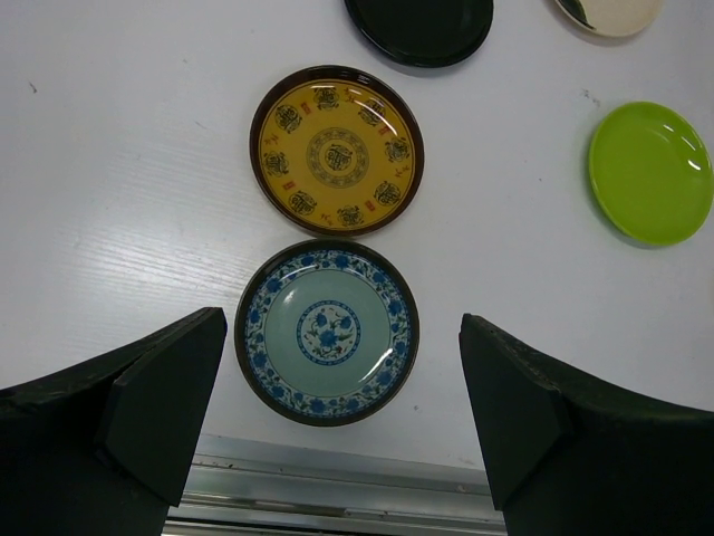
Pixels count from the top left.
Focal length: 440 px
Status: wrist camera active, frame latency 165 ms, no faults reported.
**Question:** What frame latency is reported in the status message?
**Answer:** 165 ms

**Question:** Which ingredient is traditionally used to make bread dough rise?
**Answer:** Yeast

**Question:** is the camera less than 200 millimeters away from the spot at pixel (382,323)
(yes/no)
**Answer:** no

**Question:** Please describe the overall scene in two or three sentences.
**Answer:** Several round dishes in different colours and patterns are arranged on a white surface, viewed from above. Two dark gripper fingers enter from the lower left and lower right, and a metallic strip runs along the bottom. Some of the dishes are cut off by the top edge of the image.

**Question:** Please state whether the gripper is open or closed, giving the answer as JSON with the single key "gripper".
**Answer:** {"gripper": "open"}

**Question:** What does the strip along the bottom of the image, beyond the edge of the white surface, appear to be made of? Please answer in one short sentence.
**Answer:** It appears to be made of metal.

